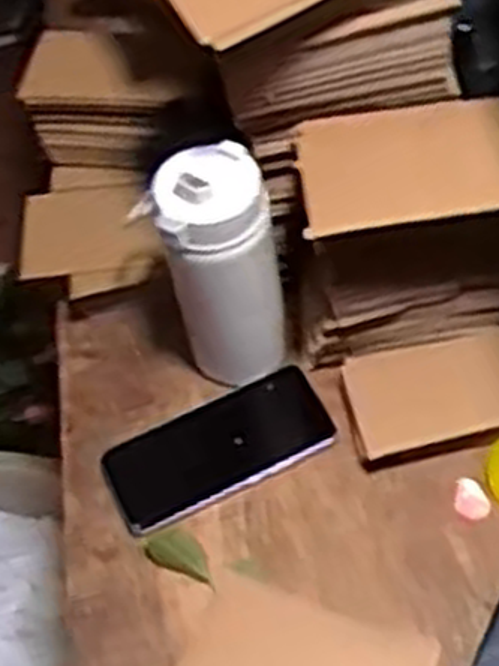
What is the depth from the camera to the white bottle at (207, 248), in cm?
80.7
